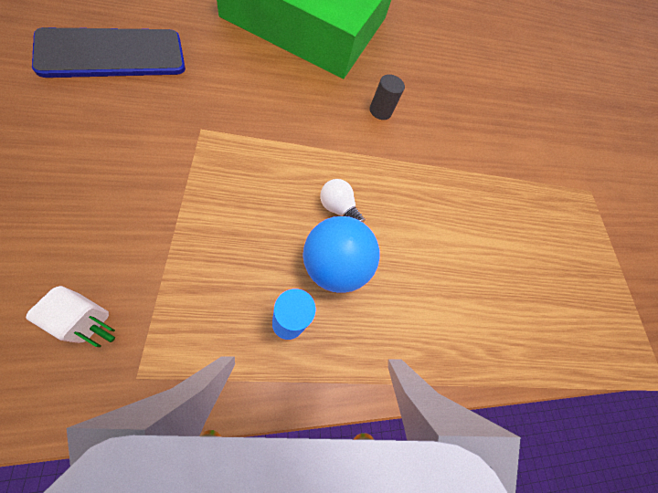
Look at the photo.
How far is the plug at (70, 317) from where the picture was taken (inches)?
I'd estimate 8.1 inches.
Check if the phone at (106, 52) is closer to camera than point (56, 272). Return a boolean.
False
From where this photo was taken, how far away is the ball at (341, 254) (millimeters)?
227 millimeters or so.
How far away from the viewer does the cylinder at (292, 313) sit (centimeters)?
Estimated at 20.5 centimeters.
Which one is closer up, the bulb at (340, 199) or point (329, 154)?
The bulb at (340, 199) is nearer the lens.
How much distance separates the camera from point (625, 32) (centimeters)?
It's roughly 63.1 centimeters from the lens.
